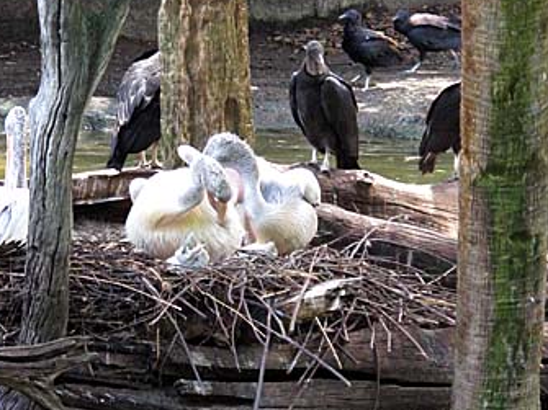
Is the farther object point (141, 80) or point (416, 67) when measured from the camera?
point (416, 67)

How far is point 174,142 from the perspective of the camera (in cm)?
1521

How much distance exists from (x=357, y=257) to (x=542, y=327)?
2.81 metres

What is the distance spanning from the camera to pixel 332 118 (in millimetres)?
17267

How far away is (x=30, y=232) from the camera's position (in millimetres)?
11081

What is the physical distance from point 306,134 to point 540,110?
7783 millimetres

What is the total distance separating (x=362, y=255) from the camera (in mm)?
13481

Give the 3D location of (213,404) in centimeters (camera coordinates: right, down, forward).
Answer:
(-22, 74, 1165)

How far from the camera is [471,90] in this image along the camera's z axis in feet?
33.0

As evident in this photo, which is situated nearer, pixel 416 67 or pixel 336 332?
pixel 336 332

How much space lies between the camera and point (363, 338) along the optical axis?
12.0 m

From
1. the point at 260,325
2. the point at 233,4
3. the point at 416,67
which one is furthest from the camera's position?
the point at 416,67

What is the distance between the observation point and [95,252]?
1278 centimetres

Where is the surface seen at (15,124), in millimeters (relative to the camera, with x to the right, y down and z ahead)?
(-1085, -336, 13231)

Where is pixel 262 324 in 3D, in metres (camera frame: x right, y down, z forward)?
(-0.04, 0.45, 11.80)

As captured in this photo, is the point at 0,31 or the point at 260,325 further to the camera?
the point at 0,31

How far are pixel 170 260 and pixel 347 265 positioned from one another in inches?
29.7

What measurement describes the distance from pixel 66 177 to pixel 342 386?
1635mm

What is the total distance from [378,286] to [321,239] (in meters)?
1.55

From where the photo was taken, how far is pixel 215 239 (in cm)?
1289

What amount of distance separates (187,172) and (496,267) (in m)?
2.74

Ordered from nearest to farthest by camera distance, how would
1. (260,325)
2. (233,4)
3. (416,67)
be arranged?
(260,325) → (233,4) → (416,67)

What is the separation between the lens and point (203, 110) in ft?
49.4
